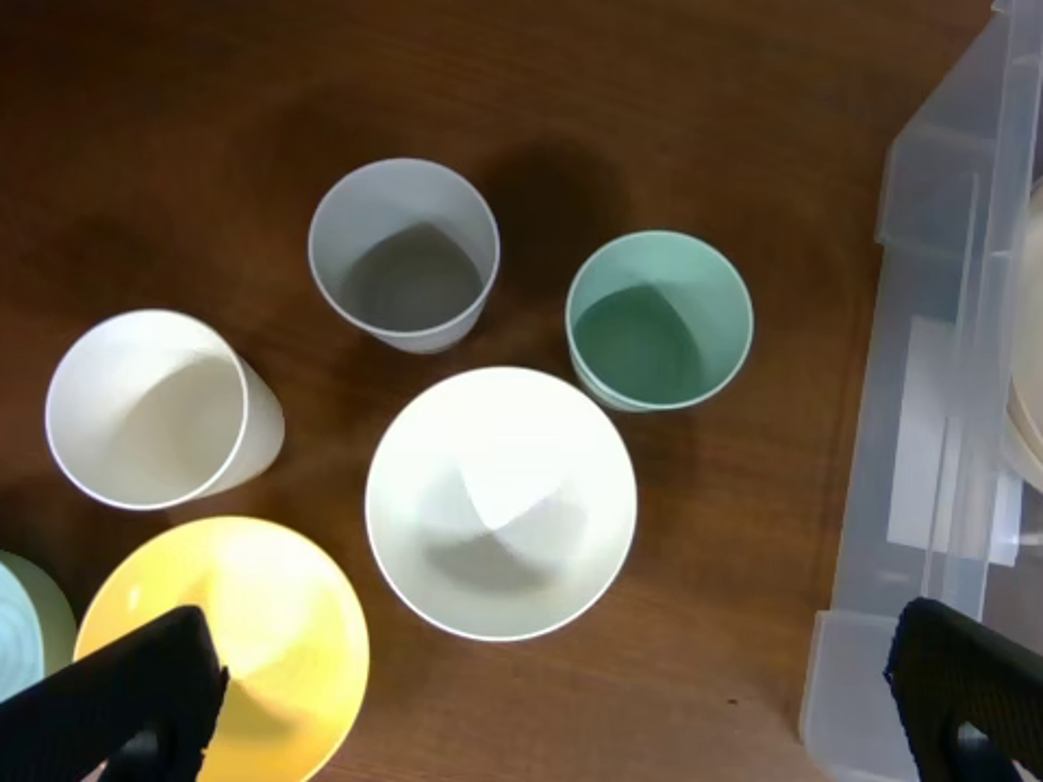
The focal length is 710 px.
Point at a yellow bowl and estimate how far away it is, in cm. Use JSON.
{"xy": [235, 565], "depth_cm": 33.7}
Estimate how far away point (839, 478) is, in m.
0.374
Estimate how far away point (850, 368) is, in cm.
38.5
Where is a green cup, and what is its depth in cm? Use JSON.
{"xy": [659, 307], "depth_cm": 36.5}
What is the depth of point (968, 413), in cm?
25.3
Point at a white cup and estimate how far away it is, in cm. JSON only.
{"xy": [161, 411], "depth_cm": 33.9}
